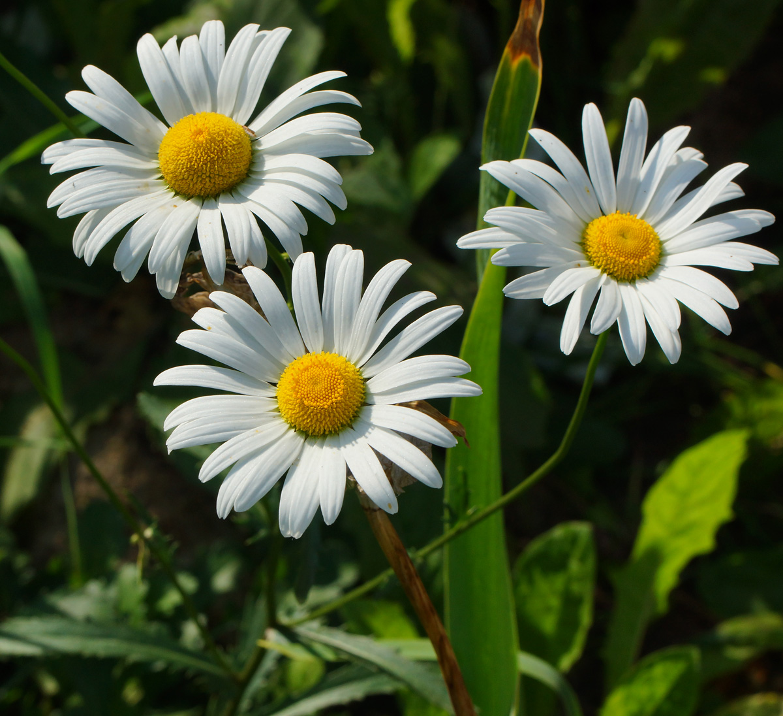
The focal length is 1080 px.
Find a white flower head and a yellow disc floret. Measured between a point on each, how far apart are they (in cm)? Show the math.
White flower head: at (201, 157), depth ~ 17.5 cm
Yellow disc floret: at (204, 155), depth ~ 17.6 cm
Gap in the image plane ~ 0.1 cm
Depth gap = 17.6 - 17.5 = 0.1 cm
Total distance = sqrt(gap in the image plane**2 + depth gap**2) = sqrt(0.1**2 + 0.1**2) = 0.1 cm
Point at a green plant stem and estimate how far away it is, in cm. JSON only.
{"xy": [489, 507], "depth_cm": 18.3}
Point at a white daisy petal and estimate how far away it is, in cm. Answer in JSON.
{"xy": [215, 379], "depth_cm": 16.8}
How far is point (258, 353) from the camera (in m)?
0.171
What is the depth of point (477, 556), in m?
0.212
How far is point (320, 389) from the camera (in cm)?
16.7
